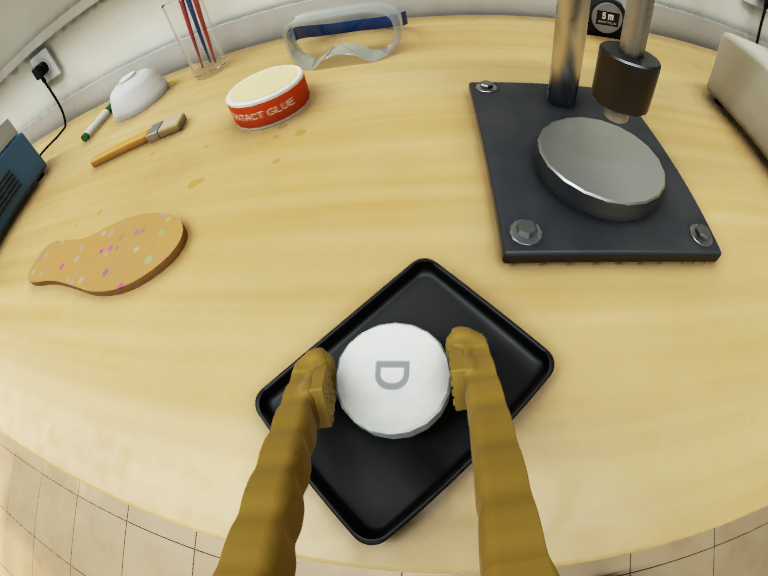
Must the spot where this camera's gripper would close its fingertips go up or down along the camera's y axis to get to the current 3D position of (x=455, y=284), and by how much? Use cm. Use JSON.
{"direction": "up", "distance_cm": 3.8}

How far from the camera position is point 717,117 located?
0.916ft

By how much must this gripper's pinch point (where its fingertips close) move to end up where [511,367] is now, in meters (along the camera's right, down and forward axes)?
(0.062, 0.005, 0.010)

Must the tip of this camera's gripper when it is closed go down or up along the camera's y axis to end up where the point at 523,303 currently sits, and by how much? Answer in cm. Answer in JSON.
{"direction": "up", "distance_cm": 2.7}

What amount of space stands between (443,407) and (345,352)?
52mm

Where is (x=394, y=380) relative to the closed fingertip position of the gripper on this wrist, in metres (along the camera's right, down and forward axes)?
(0.001, 0.005, -0.009)

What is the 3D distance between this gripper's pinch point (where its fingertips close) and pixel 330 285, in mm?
78

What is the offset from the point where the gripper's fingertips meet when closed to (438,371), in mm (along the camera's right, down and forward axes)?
(21, 1, -9)

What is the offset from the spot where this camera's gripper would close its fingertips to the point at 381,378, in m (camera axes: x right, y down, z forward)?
(-0.005, 0.005, -0.008)

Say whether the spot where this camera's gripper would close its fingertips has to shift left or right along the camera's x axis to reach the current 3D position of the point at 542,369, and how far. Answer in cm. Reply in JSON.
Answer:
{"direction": "right", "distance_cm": 7.8}

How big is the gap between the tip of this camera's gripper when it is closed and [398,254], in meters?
0.085

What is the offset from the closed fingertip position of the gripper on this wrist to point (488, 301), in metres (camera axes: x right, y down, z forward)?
(0.056, -0.028, 0.035)

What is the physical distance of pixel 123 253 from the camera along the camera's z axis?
0.890 feet

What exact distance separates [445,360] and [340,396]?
0.164 feet

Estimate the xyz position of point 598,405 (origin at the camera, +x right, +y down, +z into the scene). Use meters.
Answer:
(0.111, 0.061, 0.162)

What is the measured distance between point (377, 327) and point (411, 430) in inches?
2.05

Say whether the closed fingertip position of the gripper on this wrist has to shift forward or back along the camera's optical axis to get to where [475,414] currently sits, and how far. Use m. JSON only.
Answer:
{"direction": "back", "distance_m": 0.069}

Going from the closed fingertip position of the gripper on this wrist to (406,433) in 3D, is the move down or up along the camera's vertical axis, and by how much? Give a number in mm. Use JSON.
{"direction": "down", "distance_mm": 27}

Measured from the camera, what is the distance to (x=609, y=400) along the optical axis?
0.532ft

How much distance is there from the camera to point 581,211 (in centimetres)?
21.4
